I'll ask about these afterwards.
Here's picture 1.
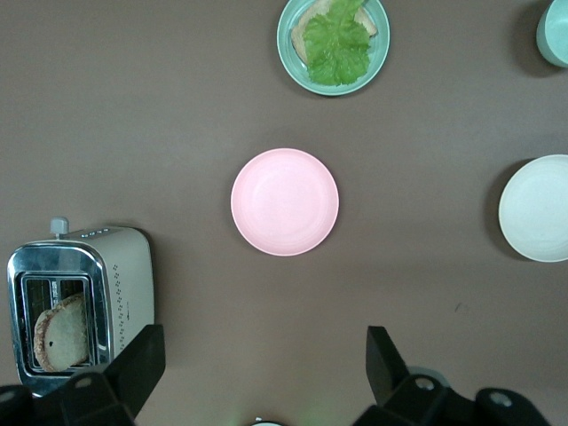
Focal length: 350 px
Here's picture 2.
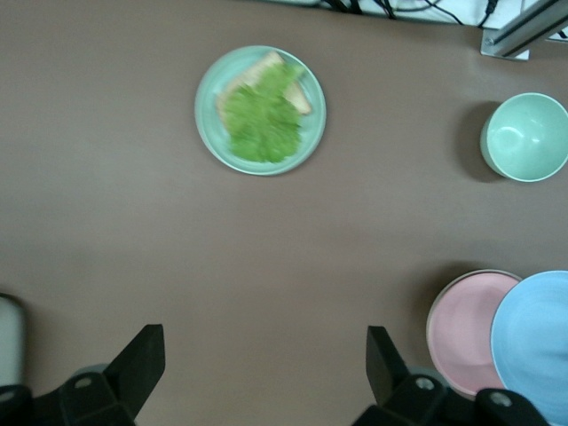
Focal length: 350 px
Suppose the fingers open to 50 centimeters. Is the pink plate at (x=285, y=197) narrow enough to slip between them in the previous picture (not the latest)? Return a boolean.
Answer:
true
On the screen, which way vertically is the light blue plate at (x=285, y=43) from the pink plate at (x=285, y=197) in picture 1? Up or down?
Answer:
up
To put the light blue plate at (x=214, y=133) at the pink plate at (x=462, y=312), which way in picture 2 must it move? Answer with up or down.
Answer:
down
